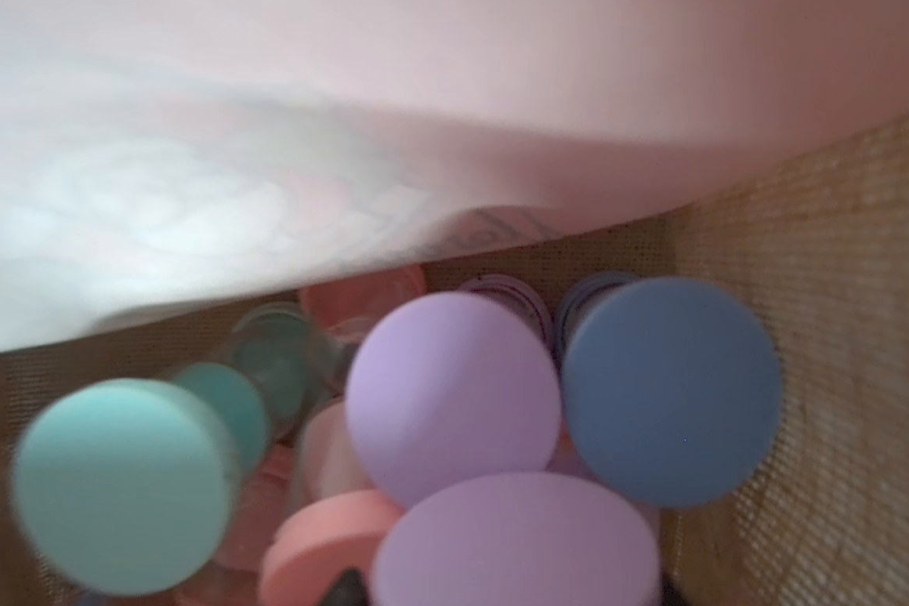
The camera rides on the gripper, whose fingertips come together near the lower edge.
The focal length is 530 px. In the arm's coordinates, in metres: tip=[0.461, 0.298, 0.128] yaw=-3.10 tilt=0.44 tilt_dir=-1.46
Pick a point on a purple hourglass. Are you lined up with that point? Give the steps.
Purple hourglass: at (514, 571)
Where the gripper would land: (517, 593)
Error right in the picture: about -0.001 m
Error up in the picture: about 0.012 m
Picture right, in the arm's axes = (cos(yaw), sin(yaw)) = (cos(-3.10), sin(-3.10)) = (-0.999, -0.042)
Picture up, in the arm's axes = (-sin(yaw), cos(yaw)) = (0.042, -0.999)
Move = error right * picture right + error up * picture up = -0.001 * (-0.999, -0.042) + 0.012 * (0.042, -0.999) = (0.002, -0.012) m
New position = tip + move = (0.461, 0.298) + (0.002, -0.012) = (0.463, 0.286) m
Length of the move = sqrt(0.002^2 + (-0.012)^2) = 0.012 m
Lined up (within 0.02 m)? 0.012 < 0.02, so yes
